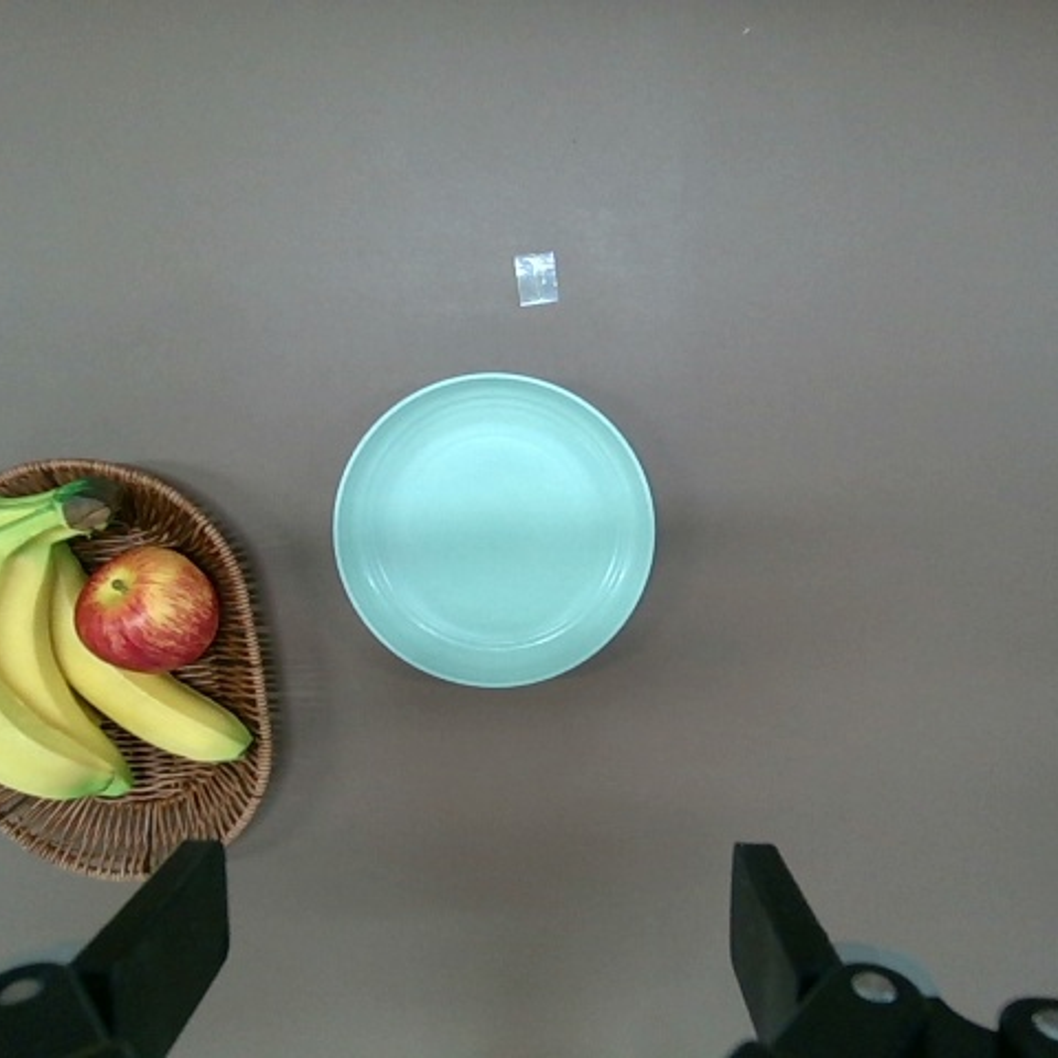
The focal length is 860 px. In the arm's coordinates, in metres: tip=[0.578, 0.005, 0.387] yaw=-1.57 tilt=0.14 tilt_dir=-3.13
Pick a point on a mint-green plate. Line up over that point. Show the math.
Mint-green plate: pixel (492, 512)
Where the gripper would land: (518, 500)
Offset right in the image ≈ -0.016 m
Offset up in the image ≈ -0.008 m
Image right, in the arm's axes = (cos(yaw), sin(yaw)) = (cos(-1.57), sin(-1.57)) = (0.001, -1.000)
Image up, in the arm's axes = (-sin(yaw), cos(yaw)) = (1.000, 0.001)
Move = offset right · image right + offset up · image up = -0.016 · (0.001, -1.000) + (-0.008) · (1.000, 0.001) = (-0.008, 0.016) m
Target = tip + move = (0.578, 0.005) + (-0.008, 0.016) = (0.570, 0.021) m
Distance to move = √((-0.008)² + 0.016²) = 0.018 m
Lined up before moving (within 0.02 m)? 0.018 < 0.02, so yes
